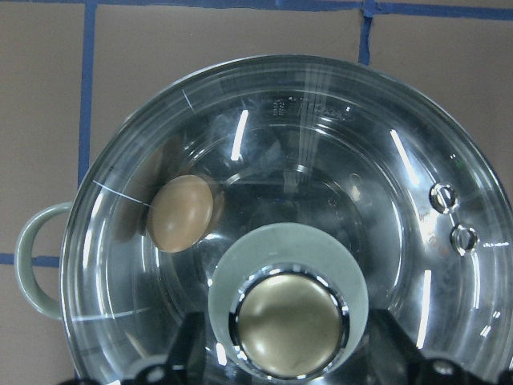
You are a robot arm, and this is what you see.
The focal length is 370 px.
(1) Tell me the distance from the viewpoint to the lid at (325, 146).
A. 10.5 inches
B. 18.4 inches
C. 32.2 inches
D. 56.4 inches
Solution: A
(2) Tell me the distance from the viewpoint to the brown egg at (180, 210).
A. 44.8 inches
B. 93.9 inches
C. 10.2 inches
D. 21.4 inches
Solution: C
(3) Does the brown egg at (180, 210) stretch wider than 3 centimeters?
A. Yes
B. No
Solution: A
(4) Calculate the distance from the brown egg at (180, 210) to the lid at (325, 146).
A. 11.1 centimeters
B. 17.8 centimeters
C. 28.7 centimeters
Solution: A
